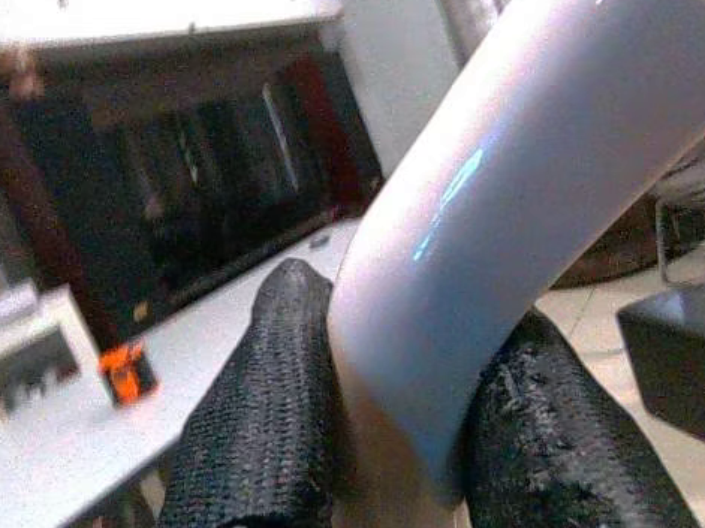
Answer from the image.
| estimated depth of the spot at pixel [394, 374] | 2.8 inches. |
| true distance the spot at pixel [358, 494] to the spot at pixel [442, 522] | 0.5 inches. |
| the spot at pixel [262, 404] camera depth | 2.5 inches. |
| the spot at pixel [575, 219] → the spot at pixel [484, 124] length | 0.6 inches. |
